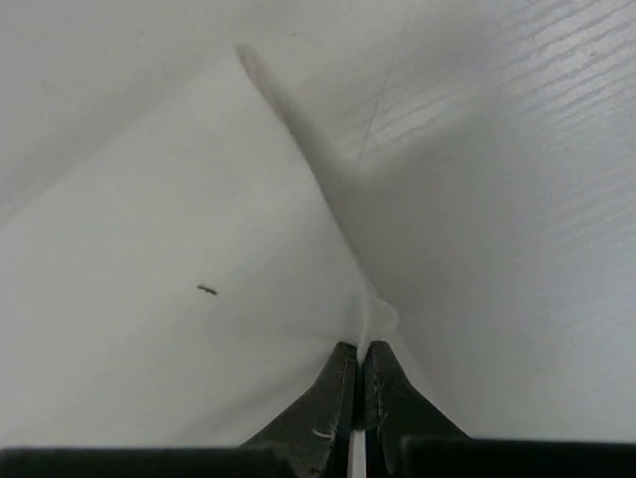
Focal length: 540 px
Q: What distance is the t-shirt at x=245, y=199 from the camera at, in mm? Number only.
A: 191
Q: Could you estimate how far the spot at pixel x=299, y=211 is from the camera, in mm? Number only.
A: 186
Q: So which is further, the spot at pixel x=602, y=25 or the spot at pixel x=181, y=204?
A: spot at pixel x=181, y=204
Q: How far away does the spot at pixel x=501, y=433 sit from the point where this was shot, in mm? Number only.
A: 187
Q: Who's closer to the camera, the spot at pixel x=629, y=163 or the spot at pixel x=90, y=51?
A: spot at pixel x=629, y=163
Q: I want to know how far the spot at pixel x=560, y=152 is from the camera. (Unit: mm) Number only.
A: 164
